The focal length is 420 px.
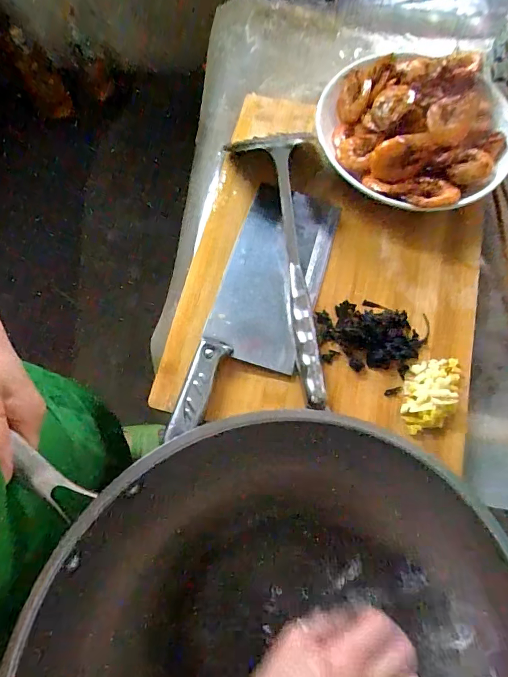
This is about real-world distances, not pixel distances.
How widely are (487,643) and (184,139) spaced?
0.435m

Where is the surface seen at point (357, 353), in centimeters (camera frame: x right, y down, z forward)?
(9.7, 1.4, 39.6)

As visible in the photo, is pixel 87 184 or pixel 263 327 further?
pixel 263 327

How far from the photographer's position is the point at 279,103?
492 millimetres

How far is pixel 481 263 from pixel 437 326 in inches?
3.55

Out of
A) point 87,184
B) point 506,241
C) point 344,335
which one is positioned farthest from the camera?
point 506,241

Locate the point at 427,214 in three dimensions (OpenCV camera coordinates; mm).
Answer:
(174, -124, 425)

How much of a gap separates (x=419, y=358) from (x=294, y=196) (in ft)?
0.675

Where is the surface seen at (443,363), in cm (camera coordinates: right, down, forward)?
(17.5, 2.3, 39.0)

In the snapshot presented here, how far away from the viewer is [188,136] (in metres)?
0.297

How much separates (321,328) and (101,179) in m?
0.230

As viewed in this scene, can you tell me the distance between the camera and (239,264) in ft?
1.385

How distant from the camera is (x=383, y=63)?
0.447 metres

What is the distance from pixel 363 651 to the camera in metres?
0.302

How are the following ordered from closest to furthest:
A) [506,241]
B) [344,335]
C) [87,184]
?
[87,184], [344,335], [506,241]

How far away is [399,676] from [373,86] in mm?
545

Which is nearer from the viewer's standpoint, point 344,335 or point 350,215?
point 344,335

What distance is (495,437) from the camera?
0.393 m

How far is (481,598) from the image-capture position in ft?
1.063

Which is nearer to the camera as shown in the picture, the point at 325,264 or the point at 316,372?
the point at 316,372

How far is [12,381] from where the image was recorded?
0.882 ft

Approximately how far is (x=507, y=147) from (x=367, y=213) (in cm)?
15.5

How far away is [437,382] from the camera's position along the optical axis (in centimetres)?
37.7
